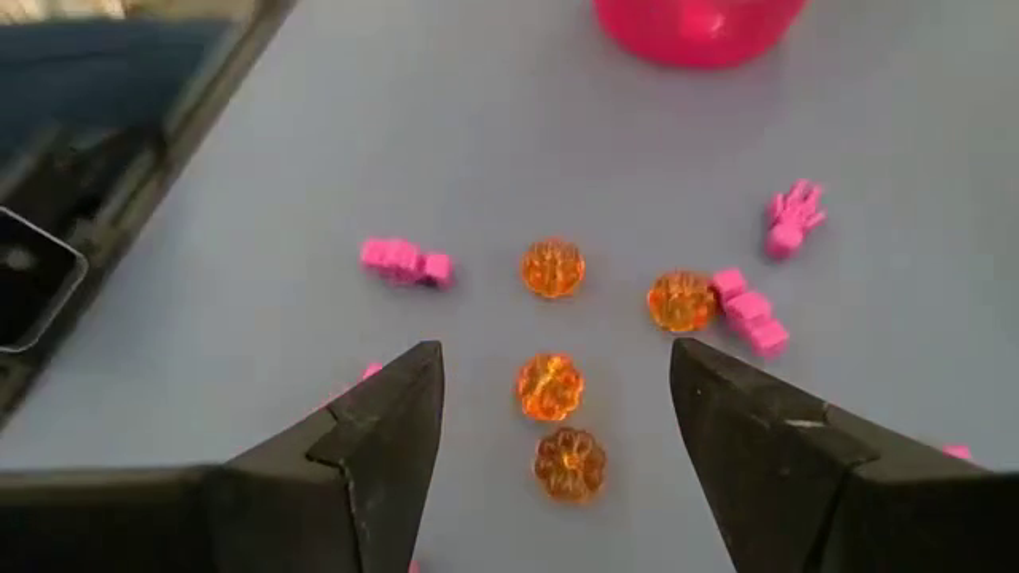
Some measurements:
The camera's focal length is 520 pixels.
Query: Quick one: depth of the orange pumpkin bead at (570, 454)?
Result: 17.2 centimeters.
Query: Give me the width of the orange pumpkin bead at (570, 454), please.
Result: 2.2 centimeters.
